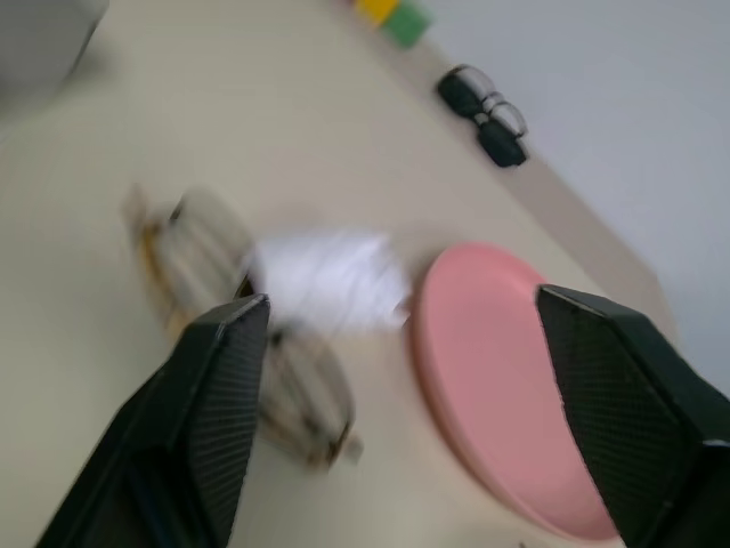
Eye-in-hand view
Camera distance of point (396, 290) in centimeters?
24.9
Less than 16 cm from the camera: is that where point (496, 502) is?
no
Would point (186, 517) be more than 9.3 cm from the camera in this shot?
no
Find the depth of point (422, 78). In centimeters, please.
54.2
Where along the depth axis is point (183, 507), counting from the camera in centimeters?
6.1
